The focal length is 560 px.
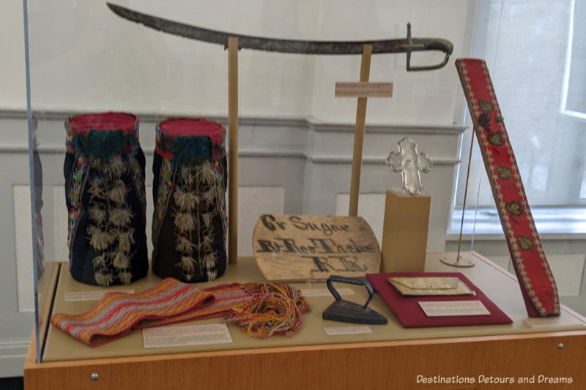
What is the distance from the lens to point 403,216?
119cm

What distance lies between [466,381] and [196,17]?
3.03 ft

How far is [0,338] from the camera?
5.98 feet

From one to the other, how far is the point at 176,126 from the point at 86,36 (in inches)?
10.2

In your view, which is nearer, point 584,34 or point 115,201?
point 115,201

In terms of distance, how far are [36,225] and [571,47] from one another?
1.44m

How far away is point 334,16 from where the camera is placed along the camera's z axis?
133 cm

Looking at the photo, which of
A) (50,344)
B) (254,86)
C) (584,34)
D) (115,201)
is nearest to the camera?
(50,344)

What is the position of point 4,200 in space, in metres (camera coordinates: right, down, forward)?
(-0.86, 0.02, 1.67)

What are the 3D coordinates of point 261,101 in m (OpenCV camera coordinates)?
(-0.07, -0.22, 1.31)

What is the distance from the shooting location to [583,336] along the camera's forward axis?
1.06 meters

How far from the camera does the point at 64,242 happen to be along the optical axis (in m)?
1.13

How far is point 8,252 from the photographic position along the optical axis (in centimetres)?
172

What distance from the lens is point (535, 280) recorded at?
44.1 inches

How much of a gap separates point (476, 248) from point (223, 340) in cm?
86

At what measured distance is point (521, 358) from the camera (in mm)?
1033

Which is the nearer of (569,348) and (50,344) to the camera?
(50,344)

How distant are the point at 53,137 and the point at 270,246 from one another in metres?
0.48

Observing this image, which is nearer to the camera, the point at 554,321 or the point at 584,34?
the point at 554,321

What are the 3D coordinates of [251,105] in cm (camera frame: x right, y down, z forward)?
(-10, -21, 131)

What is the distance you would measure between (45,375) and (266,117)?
740 mm

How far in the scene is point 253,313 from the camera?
1004mm

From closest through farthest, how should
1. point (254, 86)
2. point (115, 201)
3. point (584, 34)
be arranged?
1. point (115, 201)
2. point (254, 86)
3. point (584, 34)
